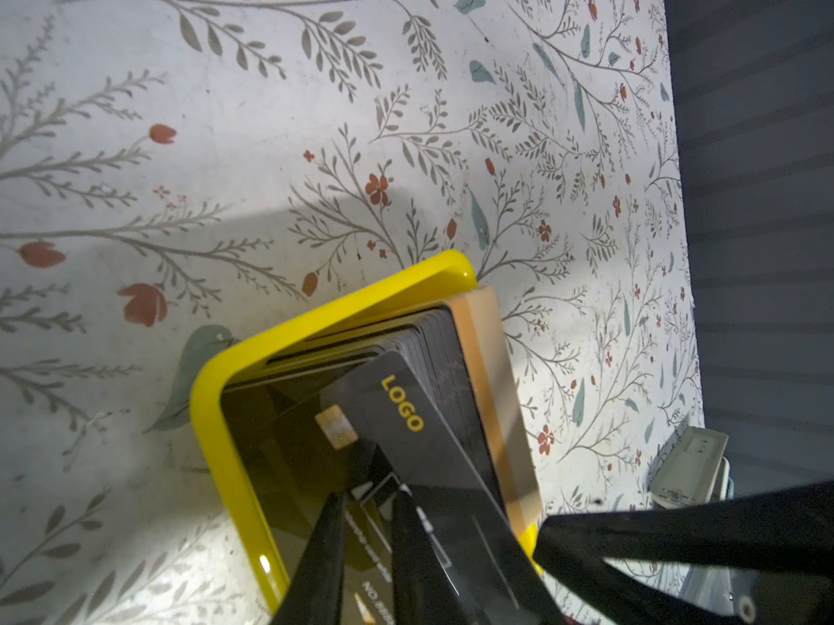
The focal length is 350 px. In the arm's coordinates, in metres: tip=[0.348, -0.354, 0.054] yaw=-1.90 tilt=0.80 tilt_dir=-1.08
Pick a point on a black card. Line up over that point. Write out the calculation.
Black card: pixel (406, 412)
Spot straight below the gripper: (363, 516)
Gap right in the picture ≈ 0.005 m
Gap up in the picture ≈ 0.027 m
Picture right, in the arm's axes = (cos(yaw), sin(yaw)) = (cos(-1.90), sin(-1.90)) = (-0.323, -0.946)
Picture up, in the arm's axes = (-sin(yaw), cos(yaw)) = (0.946, -0.323)
Move = gap right × picture right + gap up × picture up = 0.005 × (-0.323, -0.946) + 0.027 × (0.946, -0.323) = (0.024, -0.013) m
Goal = tip + move = (0.348, -0.354) + (0.024, -0.013) = (0.372, -0.367) m
Length of the move = √(0.024² + (-0.013)²) = 0.027 m
Lined up already (within 0.02 m)? 0.027 ≥ 0.02, so no
